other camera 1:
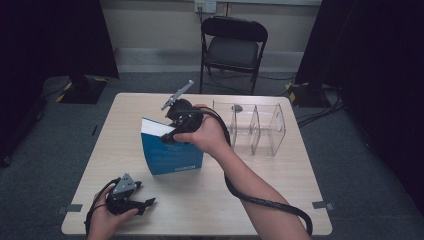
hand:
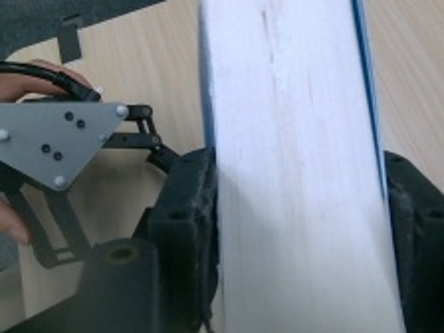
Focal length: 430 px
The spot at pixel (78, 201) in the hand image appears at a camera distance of 36.7 centimetres.
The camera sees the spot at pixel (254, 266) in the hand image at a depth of 8.6 centimetres.
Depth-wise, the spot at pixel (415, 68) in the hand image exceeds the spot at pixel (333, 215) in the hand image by 27.9 centimetres.
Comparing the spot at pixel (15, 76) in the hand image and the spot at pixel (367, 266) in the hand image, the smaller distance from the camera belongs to the spot at pixel (367, 266) in the hand image.
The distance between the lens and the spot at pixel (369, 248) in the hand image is 8.0 centimetres.
